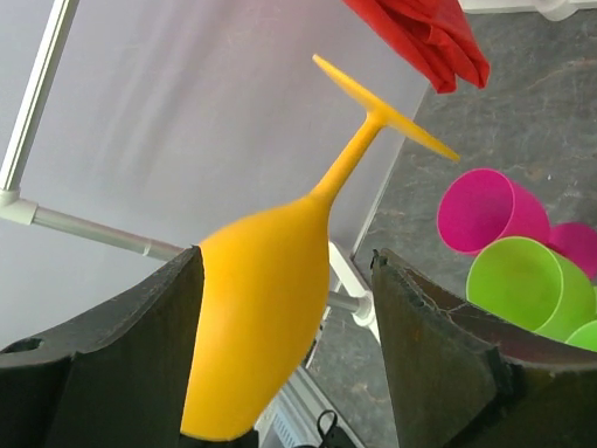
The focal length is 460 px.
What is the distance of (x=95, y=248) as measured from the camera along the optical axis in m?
0.699

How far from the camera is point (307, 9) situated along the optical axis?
72.8 cm

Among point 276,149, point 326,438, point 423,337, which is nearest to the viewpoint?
point 423,337

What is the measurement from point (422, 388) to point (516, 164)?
0.572 m

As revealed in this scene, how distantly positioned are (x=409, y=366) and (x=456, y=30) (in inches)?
16.08

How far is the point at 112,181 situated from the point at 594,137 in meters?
0.640

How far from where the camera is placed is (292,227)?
0.670 ft

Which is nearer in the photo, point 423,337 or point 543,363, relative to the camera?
point 543,363

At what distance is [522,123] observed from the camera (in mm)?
603

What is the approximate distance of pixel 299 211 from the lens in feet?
0.688

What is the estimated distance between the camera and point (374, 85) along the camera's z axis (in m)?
0.819

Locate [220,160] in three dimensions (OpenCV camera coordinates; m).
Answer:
(-0.128, -0.103, 0.741)

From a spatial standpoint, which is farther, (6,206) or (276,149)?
(276,149)

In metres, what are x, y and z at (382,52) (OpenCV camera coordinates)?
(0.150, -0.306, 0.806)

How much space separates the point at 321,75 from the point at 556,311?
560mm

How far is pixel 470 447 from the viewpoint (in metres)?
0.073

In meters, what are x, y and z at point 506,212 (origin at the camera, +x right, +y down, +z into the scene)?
(0.215, -0.012, 0.472)

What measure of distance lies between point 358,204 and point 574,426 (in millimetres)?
795

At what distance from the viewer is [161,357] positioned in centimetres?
10.1

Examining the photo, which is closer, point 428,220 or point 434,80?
point 434,80

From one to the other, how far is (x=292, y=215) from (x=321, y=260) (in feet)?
0.082

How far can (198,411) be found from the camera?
19.1 centimetres

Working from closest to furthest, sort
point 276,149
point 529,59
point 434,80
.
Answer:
point 434,80, point 529,59, point 276,149
